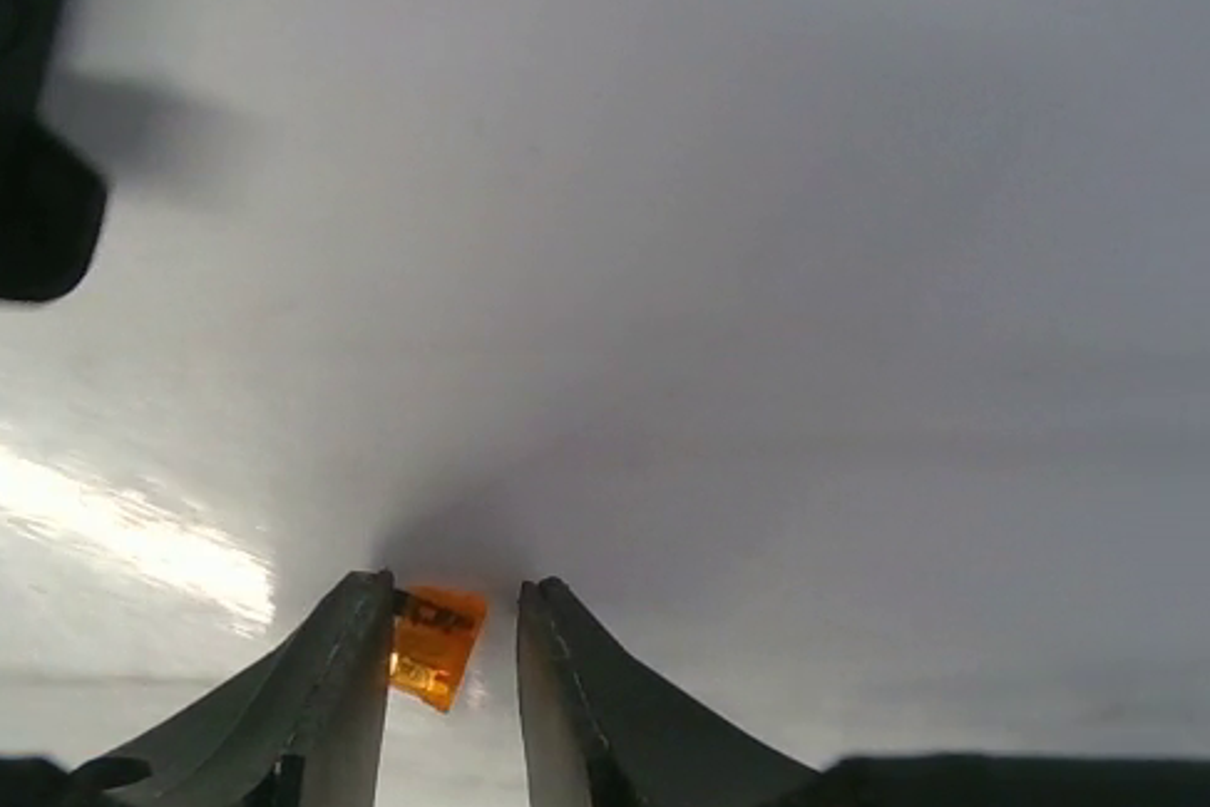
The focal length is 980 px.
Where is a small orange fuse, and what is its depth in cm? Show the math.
Location: (441, 622)
Endpoints: (410, 690), (449, 588)
Size in the image = sqrt((449 - 410)**2 + (690 - 588)**2) = 109 px
True size ~ 1.7 cm
Depth = focal length * true size / size in the image = 980 * 1.7 / 109 = 15.3 cm
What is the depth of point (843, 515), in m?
0.153
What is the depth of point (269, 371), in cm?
14.1
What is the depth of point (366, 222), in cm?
13.4
